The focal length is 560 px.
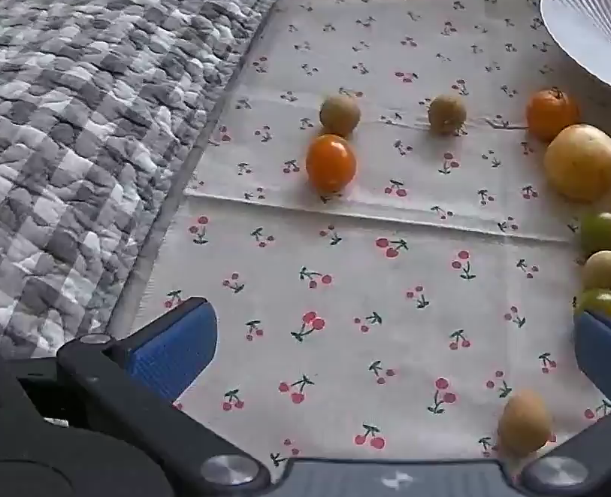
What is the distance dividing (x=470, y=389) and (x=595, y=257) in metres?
0.10

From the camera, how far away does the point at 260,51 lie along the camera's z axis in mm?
425

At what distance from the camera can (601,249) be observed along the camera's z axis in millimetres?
295

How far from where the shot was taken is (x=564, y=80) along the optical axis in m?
0.40

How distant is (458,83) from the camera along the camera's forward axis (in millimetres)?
397

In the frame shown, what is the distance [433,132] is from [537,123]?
7.3 cm

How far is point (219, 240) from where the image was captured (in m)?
0.33

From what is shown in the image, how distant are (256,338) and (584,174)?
0.714 feet

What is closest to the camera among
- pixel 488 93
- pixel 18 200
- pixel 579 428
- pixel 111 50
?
pixel 579 428

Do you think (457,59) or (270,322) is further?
(457,59)

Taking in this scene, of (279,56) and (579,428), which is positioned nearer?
(579,428)

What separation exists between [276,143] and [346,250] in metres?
0.10

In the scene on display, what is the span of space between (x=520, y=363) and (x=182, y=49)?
0.964ft

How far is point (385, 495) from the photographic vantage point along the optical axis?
6.0 cm

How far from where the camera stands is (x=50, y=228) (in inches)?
10.89

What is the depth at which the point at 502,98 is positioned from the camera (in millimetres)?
387

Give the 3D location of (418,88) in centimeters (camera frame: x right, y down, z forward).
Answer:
(8.2, -11.8, 39.7)

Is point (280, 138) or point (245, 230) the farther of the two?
point (280, 138)

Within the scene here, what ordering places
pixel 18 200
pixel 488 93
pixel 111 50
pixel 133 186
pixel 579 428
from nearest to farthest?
1. pixel 579 428
2. pixel 18 200
3. pixel 133 186
4. pixel 111 50
5. pixel 488 93

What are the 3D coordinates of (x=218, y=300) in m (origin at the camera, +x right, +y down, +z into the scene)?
(-0.048, 0.029, 0.304)

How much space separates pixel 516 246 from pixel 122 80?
264 millimetres

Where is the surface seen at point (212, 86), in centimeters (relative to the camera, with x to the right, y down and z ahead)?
(-6.5, -10.7, 36.6)

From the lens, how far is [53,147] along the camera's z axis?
0.969 feet
